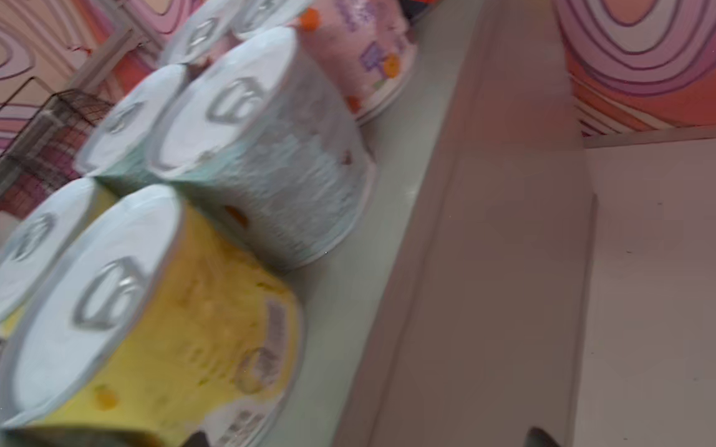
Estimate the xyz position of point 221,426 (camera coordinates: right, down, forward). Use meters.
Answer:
(-0.042, 0.058, 0.131)

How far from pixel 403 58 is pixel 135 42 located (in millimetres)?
742

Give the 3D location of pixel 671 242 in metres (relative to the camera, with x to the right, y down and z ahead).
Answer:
(0.330, 0.018, 0.440)

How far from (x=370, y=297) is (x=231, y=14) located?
176 mm

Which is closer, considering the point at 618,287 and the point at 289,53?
the point at 289,53

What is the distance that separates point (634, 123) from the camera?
544mm

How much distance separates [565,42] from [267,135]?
0.493 metres

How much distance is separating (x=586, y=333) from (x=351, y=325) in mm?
380

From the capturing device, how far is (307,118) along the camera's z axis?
14.9 cm

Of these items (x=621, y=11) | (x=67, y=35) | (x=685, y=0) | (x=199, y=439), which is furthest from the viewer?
(x=67, y=35)

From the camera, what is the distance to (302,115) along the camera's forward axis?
148 mm

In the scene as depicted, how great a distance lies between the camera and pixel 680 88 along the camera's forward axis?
1.599ft

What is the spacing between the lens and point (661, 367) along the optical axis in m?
0.387

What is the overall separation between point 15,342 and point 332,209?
114 millimetres

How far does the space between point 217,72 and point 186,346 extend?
0.115 meters

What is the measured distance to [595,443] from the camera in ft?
1.254

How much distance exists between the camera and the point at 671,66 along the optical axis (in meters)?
0.475

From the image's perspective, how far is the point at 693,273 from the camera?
16.27 inches

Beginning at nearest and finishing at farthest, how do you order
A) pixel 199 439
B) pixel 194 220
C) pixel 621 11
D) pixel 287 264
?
pixel 199 439 → pixel 194 220 → pixel 287 264 → pixel 621 11

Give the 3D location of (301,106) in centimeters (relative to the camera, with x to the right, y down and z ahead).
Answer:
(-2.0, -3.9, 14.7)

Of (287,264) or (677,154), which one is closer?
(287,264)

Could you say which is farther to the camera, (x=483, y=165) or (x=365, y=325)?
(x=483, y=165)

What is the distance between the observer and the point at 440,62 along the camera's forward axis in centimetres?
20.6
